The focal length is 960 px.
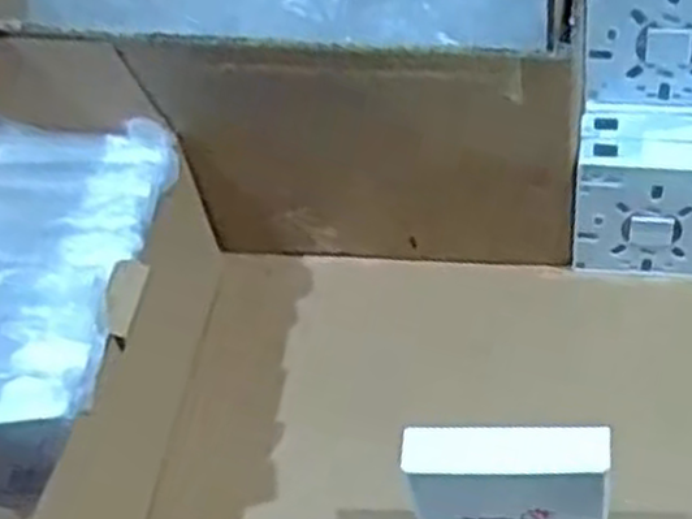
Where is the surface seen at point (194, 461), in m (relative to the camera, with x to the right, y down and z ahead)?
(-0.072, 0.101, 0.503)

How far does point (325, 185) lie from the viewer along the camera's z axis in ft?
1.80

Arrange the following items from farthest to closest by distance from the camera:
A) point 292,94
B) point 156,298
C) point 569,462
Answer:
point 156,298 → point 292,94 → point 569,462

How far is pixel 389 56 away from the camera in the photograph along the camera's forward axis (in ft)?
1.53

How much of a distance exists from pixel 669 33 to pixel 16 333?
1.088 ft

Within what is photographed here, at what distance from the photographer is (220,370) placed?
0.54 metres

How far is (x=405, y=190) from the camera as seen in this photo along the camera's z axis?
21.41 inches

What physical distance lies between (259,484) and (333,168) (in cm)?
17.1

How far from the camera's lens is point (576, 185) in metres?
0.50

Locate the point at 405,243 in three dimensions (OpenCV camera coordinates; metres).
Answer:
(0.036, -0.009, 0.571)

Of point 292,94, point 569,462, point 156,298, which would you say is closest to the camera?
point 569,462

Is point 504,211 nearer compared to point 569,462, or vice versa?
point 569,462

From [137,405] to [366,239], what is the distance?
0.499 ft

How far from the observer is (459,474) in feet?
1.27

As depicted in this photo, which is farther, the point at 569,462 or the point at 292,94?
the point at 292,94

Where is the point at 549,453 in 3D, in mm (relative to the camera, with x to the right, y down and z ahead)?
(82, 79, 382)

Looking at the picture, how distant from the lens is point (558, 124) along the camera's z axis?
47.5cm

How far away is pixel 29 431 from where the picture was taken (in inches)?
17.00

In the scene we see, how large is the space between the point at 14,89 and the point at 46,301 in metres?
0.12

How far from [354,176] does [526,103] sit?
4.44 inches

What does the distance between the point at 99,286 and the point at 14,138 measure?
12.2 centimetres

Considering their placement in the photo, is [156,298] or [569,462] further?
[156,298]

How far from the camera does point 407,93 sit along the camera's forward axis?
49.0 cm
